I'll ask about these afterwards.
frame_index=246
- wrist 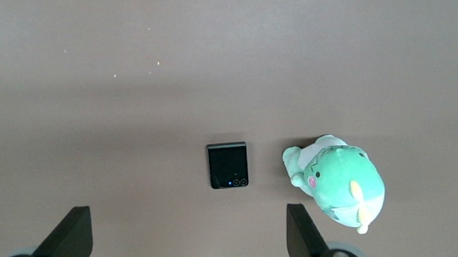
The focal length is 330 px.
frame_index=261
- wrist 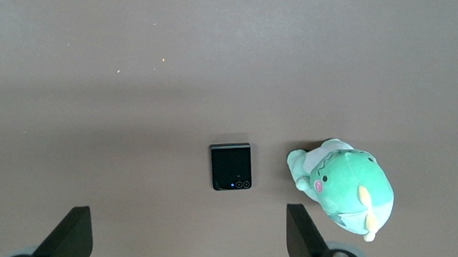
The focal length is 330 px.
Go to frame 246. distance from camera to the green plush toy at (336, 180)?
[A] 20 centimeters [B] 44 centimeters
[B]
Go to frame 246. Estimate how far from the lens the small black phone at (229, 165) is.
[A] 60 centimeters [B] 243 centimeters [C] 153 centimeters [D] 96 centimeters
[A]
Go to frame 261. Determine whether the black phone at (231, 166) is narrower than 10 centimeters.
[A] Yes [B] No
[A]
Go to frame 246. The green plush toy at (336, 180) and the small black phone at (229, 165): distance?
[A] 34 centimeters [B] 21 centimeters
[B]
